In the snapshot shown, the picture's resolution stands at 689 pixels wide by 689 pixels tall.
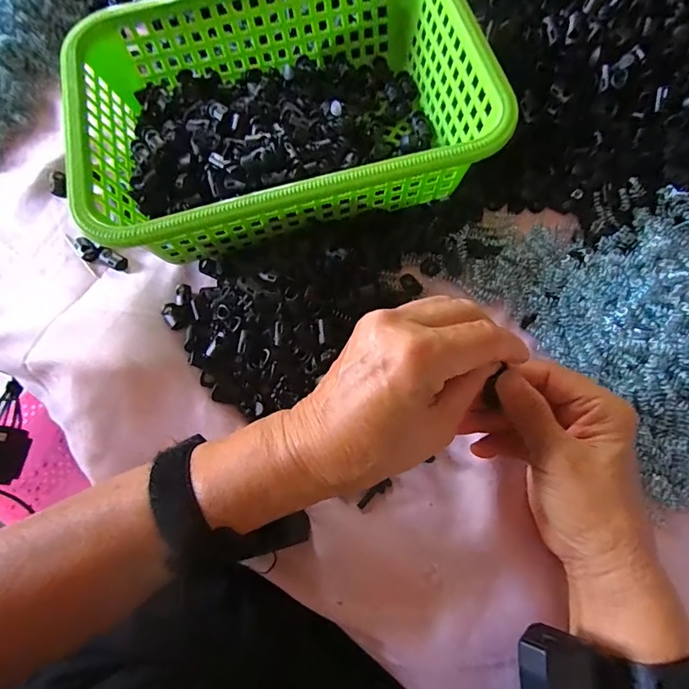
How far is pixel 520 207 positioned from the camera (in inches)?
14.85

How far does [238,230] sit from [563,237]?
0.25 metres

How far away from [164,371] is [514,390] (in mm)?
238

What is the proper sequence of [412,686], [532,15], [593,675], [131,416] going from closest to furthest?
[593,675] → [412,686] → [131,416] → [532,15]

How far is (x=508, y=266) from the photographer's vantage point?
346 millimetres

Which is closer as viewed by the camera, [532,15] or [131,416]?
[131,416]

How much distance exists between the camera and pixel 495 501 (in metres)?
0.29

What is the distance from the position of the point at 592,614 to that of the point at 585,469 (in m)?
0.08

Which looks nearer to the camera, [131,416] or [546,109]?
[131,416]

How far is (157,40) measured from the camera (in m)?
0.38

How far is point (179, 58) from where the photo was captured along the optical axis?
0.40m

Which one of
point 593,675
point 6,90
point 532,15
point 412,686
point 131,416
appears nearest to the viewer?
point 593,675

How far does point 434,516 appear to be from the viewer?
0.29m

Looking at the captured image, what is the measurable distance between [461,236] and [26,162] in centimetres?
40.2

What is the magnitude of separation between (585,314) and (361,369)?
0.646 feet

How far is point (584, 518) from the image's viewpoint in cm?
22.6

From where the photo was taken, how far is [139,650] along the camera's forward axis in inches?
11.54

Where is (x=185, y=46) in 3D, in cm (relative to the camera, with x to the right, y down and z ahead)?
(-13.3, -24.8, 39.1)

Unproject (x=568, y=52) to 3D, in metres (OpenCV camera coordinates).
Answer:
(0.169, -0.219, 0.346)

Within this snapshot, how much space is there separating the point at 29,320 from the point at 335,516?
0.28m

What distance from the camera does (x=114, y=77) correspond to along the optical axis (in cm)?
38.1

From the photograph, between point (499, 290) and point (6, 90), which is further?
point (6, 90)

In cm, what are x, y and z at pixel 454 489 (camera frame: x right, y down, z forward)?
(7.5, 9.9, 29.7)
